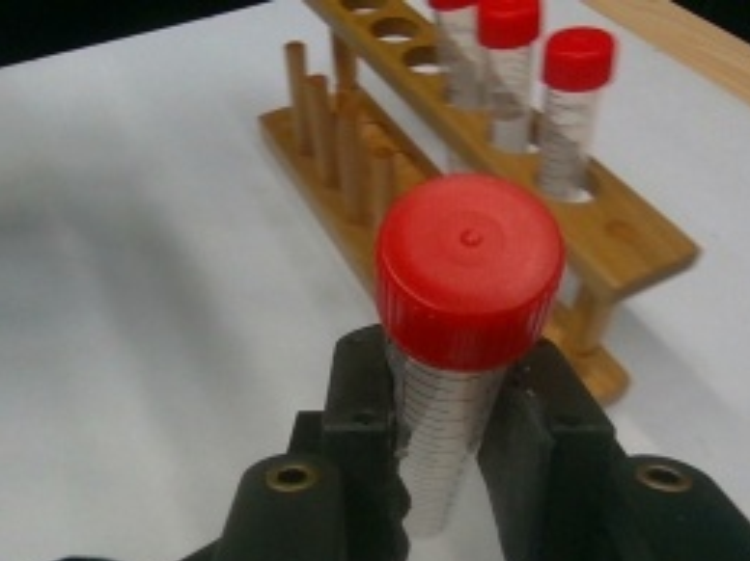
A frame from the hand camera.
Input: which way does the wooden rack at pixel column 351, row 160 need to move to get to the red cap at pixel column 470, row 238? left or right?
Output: right
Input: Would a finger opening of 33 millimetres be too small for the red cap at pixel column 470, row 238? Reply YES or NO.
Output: NO
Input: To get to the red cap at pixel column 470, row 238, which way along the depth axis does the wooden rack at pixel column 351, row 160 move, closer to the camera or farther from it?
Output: closer
